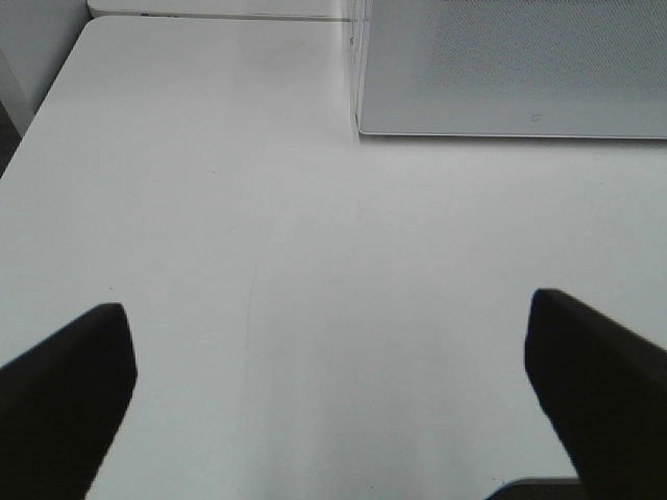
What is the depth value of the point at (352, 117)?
56.3 cm from the camera.
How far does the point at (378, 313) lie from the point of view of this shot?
Estimated at 39.8 cm.
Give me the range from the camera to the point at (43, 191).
Depth: 47.8 cm.
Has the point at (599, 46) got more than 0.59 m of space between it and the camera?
Nope.
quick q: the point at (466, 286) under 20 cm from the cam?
Nope.
